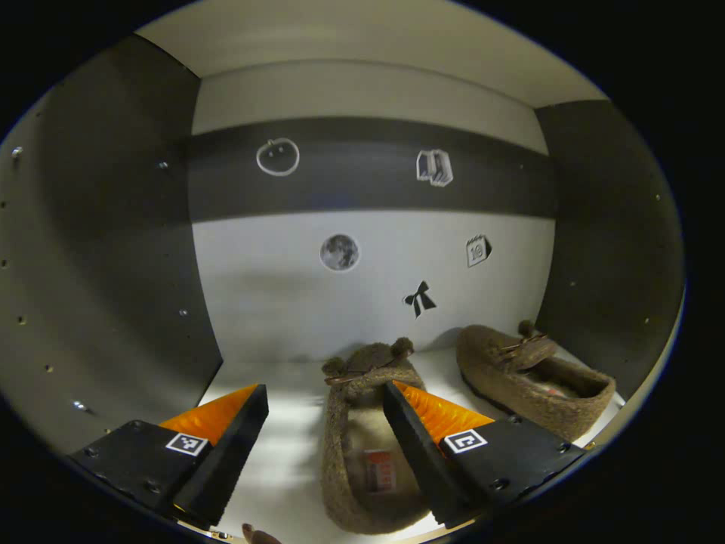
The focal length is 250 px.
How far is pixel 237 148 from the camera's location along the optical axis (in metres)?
0.192

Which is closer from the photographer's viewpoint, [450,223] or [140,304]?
[140,304]

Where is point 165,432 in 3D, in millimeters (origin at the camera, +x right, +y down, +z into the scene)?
(-72, 73, 49)

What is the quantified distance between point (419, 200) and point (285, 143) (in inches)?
5.91

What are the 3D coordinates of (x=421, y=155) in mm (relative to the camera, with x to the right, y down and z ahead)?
(66, -137, 221)

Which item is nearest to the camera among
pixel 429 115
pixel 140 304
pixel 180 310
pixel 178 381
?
pixel 140 304

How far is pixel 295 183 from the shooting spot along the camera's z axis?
0.214 metres

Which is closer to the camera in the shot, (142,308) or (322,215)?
(142,308)

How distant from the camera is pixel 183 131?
0.515 ft

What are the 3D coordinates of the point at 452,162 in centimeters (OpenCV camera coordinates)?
(10.4, -13.3, 22.7)

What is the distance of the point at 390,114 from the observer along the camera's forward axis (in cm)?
20.3

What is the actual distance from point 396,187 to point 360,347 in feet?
0.679

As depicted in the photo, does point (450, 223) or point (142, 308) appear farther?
point (450, 223)

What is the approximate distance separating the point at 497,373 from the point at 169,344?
304mm

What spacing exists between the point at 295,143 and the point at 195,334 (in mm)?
246

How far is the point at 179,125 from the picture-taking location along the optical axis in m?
0.145

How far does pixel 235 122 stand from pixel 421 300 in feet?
1.001

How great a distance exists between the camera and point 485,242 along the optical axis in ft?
0.853

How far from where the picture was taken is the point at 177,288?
17.6 cm

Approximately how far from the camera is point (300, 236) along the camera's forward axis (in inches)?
9.05

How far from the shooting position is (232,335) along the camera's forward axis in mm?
248

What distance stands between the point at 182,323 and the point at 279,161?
0.672ft

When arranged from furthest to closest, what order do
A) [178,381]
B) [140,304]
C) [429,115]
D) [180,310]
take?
[429,115] → [180,310] → [178,381] → [140,304]
